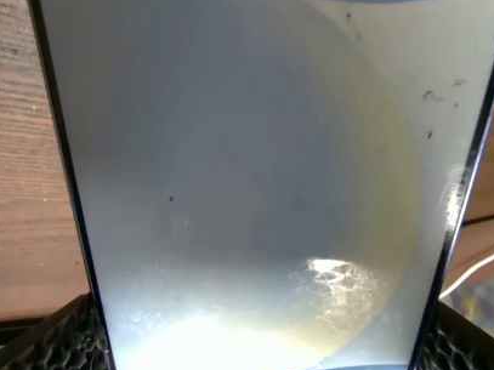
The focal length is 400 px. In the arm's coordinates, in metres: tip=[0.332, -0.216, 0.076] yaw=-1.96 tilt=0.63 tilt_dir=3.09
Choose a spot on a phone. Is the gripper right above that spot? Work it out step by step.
Phone: at (273, 85)
Spot straight below the gripper: (264, 317)
Error right in the picture ≈ 0.008 m
Error up in the picture ≈ 0.052 m
Picture right, in the arm's axes = (cos(yaw), sin(yaw)) = (cos(-1.96), sin(-1.96)) = (-0.379, -0.925)
Picture up, in the arm's axes = (-sin(yaw), cos(yaw)) = (0.925, -0.379)
Move = error right · picture right + error up · picture up = 0.008 · (-0.379, -0.925) + 0.052 · (0.925, -0.379) = (0.045, -0.027) m
New position = tip + move = (0.332, -0.216) + (0.045, -0.027) = (0.377, -0.243) m
Distance to move = √(0.045² + (-0.027)²) = 0.052 m
Lined up (within 0.02 m)? 0.052 ≥ 0.02, so no
